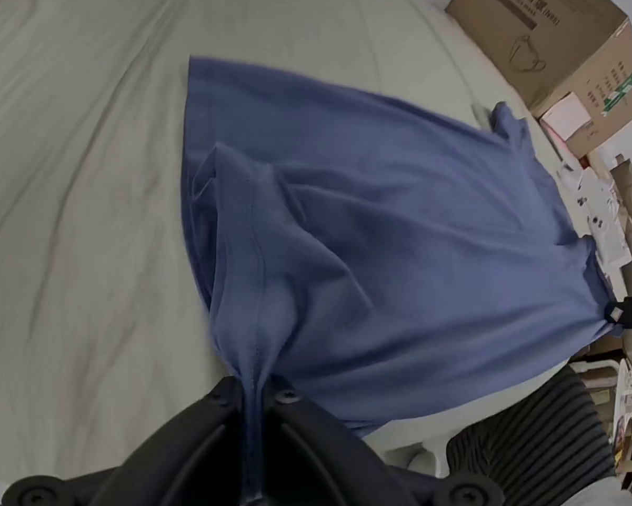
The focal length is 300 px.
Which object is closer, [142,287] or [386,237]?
[142,287]

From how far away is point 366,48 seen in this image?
1.163 feet

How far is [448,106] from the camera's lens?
379 mm

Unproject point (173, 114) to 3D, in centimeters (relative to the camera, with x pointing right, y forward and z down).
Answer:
(-10.2, 19.0, -10.5)

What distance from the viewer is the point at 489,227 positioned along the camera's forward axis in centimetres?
30.1

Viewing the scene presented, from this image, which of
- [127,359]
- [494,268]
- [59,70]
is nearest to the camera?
[127,359]

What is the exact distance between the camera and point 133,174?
0.162 metres

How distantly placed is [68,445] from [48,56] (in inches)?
12.96

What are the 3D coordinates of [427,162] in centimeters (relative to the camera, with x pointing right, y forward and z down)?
(11.7, 29.1, -9.1)

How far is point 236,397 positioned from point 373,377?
12.3 cm

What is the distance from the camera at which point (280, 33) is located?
0.291 metres

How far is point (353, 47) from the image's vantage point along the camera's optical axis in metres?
0.339

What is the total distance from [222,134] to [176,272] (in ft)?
0.371

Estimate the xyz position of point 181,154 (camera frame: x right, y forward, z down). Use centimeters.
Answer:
(-8.8, 18.1, -6.8)

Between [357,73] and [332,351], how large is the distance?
299 millimetres

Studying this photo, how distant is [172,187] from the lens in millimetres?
170

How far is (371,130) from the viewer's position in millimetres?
273

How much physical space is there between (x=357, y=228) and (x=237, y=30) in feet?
0.838

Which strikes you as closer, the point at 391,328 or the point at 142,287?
the point at 142,287

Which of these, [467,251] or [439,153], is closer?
[467,251]

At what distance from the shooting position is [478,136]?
1.178 ft

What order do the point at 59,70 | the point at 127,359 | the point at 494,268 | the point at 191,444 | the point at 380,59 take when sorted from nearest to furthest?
the point at 191,444, the point at 127,359, the point at 59,70, the point at 494,268, the point at 380,59

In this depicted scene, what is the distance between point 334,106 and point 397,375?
0.768 ft
